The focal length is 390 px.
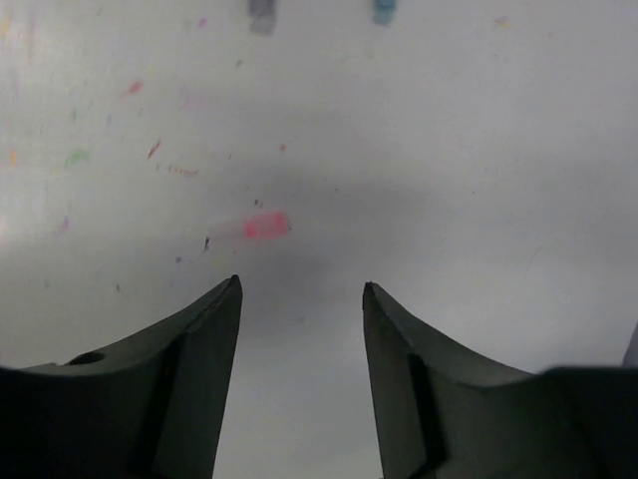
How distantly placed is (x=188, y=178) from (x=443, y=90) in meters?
0.16

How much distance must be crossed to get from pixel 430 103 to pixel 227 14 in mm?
127

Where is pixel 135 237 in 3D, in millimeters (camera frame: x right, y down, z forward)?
(-87, -2, 186)

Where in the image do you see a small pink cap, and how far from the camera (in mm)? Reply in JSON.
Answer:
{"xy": [265, 226], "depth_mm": 213}

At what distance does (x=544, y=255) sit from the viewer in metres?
0.33

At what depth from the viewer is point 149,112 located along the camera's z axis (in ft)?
0.57

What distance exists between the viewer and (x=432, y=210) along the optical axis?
0.852 feet

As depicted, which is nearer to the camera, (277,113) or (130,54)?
(130,54)

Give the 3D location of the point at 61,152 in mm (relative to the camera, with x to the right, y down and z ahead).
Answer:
(-109, -38, 164)

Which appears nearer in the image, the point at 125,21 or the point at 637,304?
the point at 125,21

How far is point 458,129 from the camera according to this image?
25.2 cm

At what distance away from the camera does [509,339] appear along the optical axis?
33.4 cm

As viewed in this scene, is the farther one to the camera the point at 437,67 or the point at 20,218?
the point at 437,67

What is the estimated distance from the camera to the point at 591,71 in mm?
292

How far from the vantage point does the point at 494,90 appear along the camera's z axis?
256 mm

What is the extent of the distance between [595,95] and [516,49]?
0.10 metres

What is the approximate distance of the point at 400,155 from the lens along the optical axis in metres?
0.24

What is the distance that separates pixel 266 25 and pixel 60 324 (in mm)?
172
